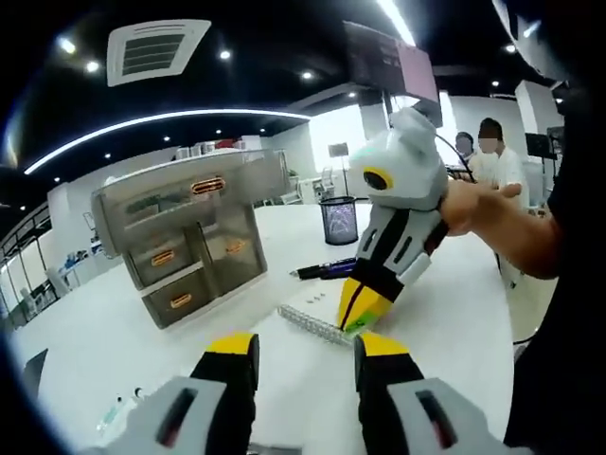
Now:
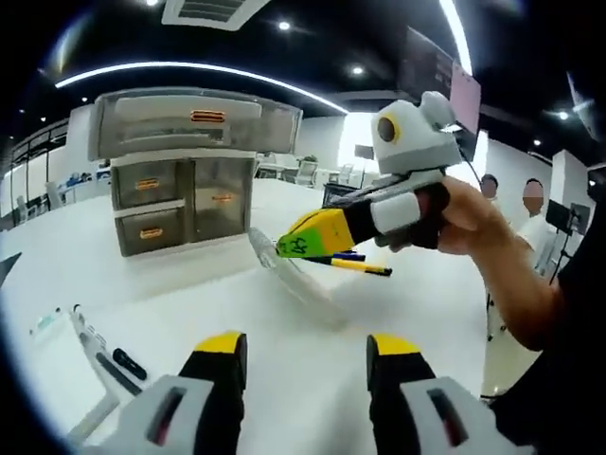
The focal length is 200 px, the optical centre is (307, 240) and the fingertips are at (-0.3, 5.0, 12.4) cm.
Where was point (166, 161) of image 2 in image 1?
[174, 232]
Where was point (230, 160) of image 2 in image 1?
[230, 211]
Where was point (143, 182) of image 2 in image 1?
[158, 257]
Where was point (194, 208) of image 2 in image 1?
[213, 266]
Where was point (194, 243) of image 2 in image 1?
[222, 296]
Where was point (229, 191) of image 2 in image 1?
[239, 239]
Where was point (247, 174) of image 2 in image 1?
[250, 219]
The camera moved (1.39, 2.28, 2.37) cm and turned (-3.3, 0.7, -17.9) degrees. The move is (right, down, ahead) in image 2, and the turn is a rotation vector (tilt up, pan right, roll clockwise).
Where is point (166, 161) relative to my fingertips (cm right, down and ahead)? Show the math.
Same point in image 1: (174, 232)
Lens distortion: too large to triangulate
Depth by eye: about 20.1 cm
Right of the camera: about -18.7 cm
Down from the camera: about -10.5 cm
Offset = (right, down, depth) - fingertips = (-18.7, -10.5, 20.1) - (-0.3, 5.0, 12.4) = (-18.4, -15.5, 7.7) cm
Is that point where the fingertips would close? no
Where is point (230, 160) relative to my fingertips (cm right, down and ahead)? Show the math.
Same point in image 1: (230, 211)
Lens distortion: too large to triangulate
Depth by eye: about 27.0 cm
Right of the camera: about -11.6 cm
Down from the camera: about -12.2 cm
Offset = (right, down, depth) - fingertips = (-11.6, -12.2, 27.0) - (-0.3, 5.0, 12.4) = (-11.3, -17.2, 14.6) cm
Is that point where the fingertips would close? no
